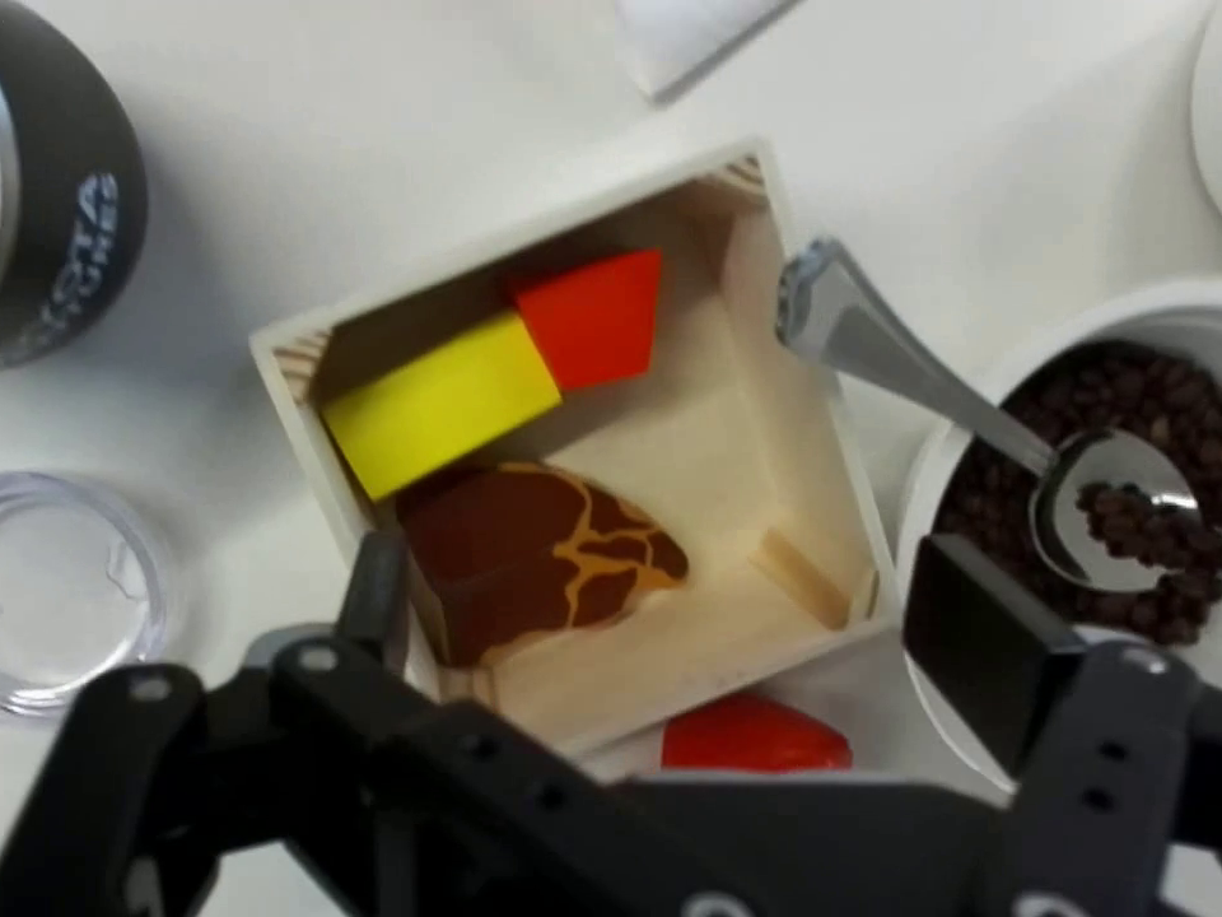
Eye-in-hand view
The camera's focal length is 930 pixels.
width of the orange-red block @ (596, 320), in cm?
Best guess: 3.3 cm.
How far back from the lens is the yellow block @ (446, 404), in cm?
Its depth is about 25.2 cm.
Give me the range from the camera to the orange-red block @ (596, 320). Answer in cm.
I'd estimate 24.3 cm.
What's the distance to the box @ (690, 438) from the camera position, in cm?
The box @ (690, 438) sits about 29.3 cm away.
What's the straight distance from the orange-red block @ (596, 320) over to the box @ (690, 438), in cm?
Around 6.8 cm, point to point.
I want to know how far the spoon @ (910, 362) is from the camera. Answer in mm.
I'd estimate 223 mm.
